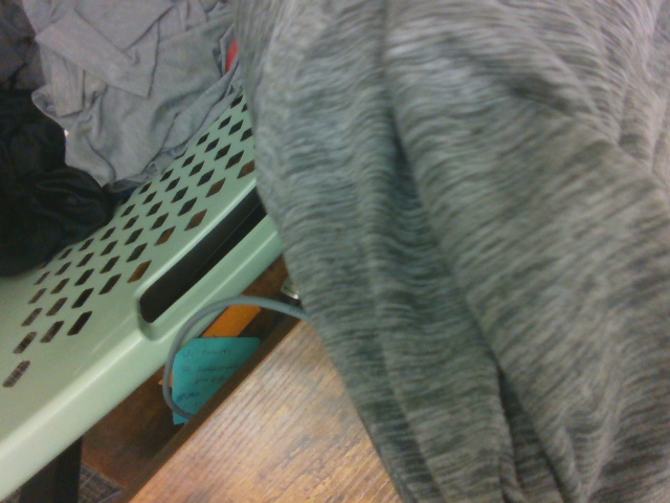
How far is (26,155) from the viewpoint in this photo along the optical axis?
0.652 m

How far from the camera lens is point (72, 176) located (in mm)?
678

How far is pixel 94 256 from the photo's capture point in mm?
618

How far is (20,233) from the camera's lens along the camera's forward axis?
26.62 inches

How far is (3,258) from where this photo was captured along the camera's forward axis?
66.8cm

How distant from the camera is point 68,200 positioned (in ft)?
2.234

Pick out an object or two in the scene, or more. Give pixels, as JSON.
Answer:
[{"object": "grey fabric", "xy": [450, 240]}]
